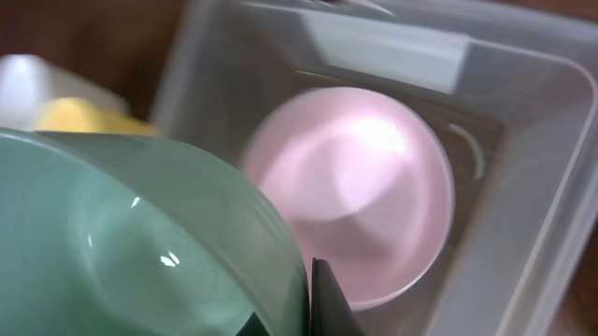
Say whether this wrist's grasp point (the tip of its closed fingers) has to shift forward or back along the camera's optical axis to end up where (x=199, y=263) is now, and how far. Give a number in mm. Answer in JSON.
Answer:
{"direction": "forward", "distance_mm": 19}

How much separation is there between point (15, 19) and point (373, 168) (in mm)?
539

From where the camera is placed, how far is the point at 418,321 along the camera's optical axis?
7.86 inches

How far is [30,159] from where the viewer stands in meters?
0.090

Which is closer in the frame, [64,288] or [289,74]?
[64,288]

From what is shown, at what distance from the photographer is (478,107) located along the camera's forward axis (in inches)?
7.24

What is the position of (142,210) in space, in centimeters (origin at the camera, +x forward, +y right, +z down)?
(11.2, -5.7, 1.6)

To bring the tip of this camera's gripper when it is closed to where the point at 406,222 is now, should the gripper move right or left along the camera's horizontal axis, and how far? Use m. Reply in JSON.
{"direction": "right", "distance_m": 0.068}

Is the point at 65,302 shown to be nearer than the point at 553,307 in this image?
Yes

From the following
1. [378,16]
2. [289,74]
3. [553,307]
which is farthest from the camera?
[289,74]

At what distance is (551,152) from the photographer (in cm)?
17.9

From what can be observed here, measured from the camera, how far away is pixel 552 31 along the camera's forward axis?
0.105 meters

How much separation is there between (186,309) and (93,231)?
46 millimetres

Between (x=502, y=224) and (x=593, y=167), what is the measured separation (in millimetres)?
54

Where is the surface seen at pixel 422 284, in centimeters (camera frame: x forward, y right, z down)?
(20.0, 8.4, 7.8)

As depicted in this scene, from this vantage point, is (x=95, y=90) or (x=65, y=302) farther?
(x=95, y=90)

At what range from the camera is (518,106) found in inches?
6.39

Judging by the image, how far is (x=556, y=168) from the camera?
178 millimetres

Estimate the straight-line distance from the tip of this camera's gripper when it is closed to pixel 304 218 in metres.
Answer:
0.116

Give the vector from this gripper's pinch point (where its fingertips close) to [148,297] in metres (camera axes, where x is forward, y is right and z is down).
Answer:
(0.023, -0.058, 0.016)

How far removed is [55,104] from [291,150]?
187mm

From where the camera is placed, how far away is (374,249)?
191 millimetres

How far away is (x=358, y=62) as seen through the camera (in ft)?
0.609

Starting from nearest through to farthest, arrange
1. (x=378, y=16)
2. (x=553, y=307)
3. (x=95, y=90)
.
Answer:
(x=378, y=16) → (x=553, y=307) → (x=95, y=90)

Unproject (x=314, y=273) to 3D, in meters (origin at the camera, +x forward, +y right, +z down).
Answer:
(0.082, 0.005, 0.029)

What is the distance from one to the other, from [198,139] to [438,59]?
0.143 meters

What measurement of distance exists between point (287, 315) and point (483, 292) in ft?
0.584
